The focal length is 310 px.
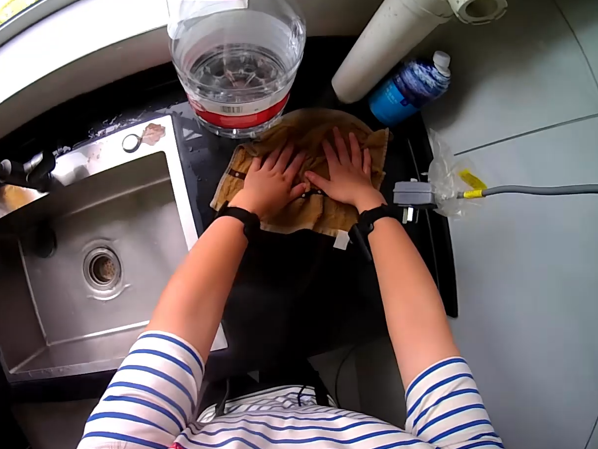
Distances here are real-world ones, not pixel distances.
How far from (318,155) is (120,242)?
52.2 centimetres

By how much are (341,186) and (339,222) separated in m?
0.07

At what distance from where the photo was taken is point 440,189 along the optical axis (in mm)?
320

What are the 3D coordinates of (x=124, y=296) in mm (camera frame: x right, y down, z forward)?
(-434, 171, 652)

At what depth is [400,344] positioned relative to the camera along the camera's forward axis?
1.044ft

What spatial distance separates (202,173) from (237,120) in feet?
0.48

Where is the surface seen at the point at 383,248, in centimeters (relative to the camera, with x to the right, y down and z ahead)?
(11.6, 3.0, 40.3)

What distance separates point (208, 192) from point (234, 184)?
48mm

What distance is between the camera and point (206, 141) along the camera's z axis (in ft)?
1.71

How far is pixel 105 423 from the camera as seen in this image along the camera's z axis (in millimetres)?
153

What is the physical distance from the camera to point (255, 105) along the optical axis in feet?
1.27

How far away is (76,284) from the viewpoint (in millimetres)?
617

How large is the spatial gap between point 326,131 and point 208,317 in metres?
0.40

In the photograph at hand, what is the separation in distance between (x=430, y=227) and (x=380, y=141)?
200 millimetres

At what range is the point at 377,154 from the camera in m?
0.57

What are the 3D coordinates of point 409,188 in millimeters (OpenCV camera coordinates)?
(140, -48, 367)

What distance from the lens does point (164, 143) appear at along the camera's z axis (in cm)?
50.3

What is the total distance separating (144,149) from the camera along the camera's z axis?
49.5 centimetres
